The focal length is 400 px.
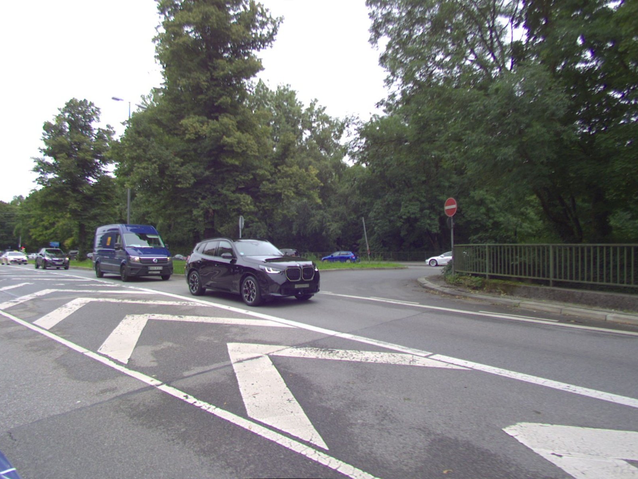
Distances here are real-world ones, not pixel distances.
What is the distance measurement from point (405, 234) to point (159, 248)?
102 ft

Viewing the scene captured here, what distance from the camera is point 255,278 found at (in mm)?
9351

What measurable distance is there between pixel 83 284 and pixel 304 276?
38.3ft

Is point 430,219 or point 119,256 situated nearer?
point 119,256

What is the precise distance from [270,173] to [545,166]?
1453 centimetres

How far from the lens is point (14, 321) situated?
781cm

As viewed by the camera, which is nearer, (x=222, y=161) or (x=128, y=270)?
(x=128, y=270)

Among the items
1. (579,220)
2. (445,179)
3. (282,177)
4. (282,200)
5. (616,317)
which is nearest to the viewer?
(616,317)

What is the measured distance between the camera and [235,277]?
33.2ft

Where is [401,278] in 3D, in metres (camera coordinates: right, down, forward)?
(3.49, 1.63, 17.28)

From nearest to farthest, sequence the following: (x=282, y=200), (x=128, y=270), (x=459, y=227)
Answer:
(x=128, y=270), (x=282, y=200), (x=459, y=227)

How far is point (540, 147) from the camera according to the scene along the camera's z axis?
1109 centimetres

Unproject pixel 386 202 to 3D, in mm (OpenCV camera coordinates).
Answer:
(7392, -3932, 44106)

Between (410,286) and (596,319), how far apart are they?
6456 mm

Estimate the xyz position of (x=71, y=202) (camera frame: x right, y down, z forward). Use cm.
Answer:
(-2335, -338, 3598)

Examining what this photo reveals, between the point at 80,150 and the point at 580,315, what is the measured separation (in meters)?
42.4

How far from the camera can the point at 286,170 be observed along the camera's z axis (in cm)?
2277

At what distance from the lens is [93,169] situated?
38.7 m

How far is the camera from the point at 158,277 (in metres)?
17.3

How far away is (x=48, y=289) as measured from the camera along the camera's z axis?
14.2m

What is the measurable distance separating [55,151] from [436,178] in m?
40.4

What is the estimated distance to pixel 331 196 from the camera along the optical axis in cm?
5537

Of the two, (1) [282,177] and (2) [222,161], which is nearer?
(1) [282,177]
